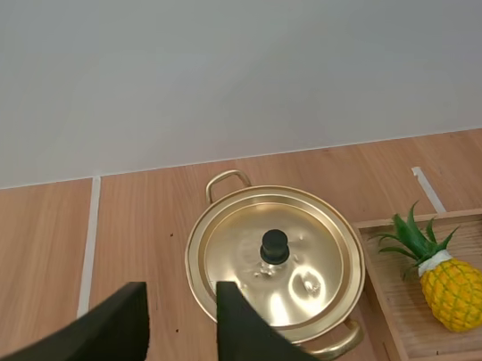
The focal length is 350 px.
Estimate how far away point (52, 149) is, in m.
0.457
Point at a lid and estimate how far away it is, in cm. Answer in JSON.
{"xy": [276, 241], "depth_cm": 31.0}
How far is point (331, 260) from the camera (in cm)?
32.9
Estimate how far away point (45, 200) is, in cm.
49.0
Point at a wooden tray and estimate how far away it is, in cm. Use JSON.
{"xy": [416, 341], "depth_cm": 33.8}
